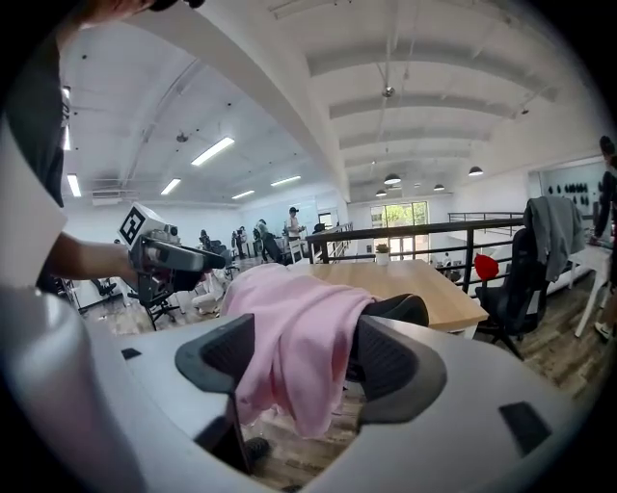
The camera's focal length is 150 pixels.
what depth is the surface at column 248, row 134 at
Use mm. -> 3128 millimeters
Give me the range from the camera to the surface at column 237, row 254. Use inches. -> 248.9 inches
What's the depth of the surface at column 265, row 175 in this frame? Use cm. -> 587.2 centimeters
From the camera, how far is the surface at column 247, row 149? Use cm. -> 385.6 centimeters
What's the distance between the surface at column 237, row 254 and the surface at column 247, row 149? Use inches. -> 173.2 inches
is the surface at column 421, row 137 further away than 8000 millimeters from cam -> nope
